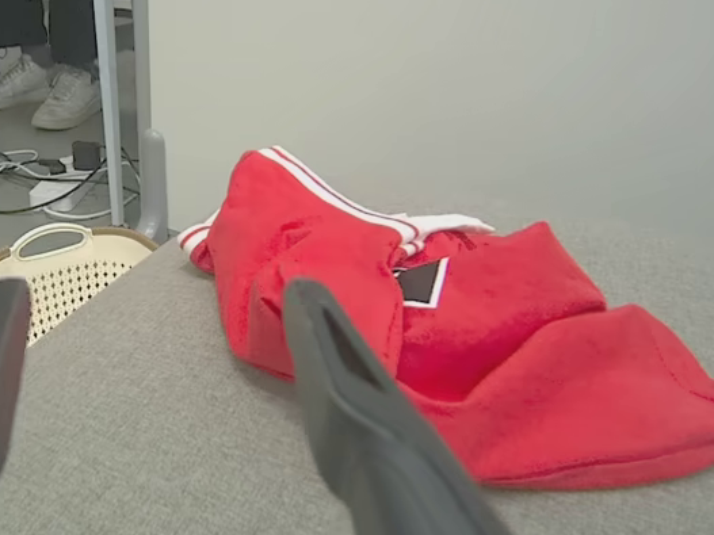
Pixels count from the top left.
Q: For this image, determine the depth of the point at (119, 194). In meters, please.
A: roughly 1.155 m
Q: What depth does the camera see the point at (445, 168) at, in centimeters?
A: roughly 83.4 cm
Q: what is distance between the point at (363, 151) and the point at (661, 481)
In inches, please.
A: roughly 25.4 in
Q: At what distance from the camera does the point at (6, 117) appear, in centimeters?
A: roughly 173.0 cm
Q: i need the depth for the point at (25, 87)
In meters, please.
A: roughly 1.802 m
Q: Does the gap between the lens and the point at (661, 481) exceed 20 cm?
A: yep
